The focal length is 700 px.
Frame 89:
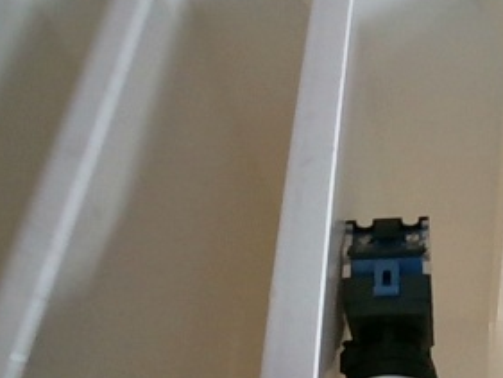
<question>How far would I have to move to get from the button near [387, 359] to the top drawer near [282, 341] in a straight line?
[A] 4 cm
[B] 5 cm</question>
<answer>[B]</answer>
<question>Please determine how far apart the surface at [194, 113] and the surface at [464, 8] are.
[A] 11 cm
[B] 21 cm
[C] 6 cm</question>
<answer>[A]</answer>
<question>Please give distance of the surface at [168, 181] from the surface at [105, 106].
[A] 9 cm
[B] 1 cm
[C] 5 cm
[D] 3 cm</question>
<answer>[C]</answer>
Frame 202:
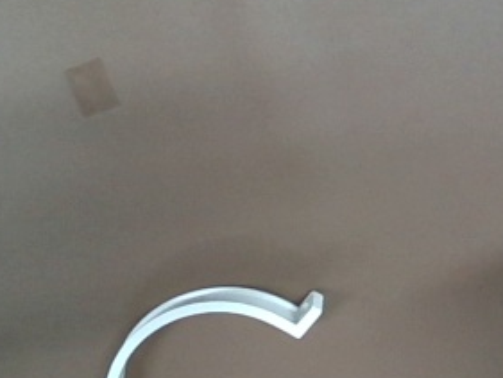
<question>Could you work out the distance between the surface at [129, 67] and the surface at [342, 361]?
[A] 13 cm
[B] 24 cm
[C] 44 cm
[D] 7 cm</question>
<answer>[B]</answer>
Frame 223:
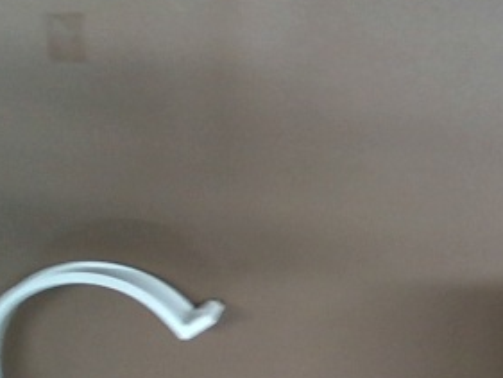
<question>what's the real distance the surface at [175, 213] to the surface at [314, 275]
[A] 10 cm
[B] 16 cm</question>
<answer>[A]</answer>
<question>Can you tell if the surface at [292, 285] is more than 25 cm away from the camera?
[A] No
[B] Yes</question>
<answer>[B]</answer>
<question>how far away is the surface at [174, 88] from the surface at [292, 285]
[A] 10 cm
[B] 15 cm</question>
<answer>[B]</answer>
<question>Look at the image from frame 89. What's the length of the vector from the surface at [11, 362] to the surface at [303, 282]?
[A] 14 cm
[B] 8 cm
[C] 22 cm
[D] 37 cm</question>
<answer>[B]</answer>
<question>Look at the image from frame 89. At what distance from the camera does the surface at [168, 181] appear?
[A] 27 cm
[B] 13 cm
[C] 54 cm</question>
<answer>[A]</answer>
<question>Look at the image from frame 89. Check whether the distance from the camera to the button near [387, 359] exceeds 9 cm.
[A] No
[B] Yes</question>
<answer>[B]</answer>
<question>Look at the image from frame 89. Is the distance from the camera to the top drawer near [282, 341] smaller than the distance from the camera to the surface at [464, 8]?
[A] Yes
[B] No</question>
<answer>[A]</answer>
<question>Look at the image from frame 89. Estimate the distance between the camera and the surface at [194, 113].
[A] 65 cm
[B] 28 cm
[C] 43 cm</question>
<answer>[B]</answer>
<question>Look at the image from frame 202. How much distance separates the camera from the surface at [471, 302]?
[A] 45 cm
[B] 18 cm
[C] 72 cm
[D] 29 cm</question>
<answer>[A]</answer>
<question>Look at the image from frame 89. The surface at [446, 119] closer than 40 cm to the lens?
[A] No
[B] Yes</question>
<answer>[B]</answer>
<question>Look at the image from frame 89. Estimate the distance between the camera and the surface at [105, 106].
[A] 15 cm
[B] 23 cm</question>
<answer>[B]</answer>
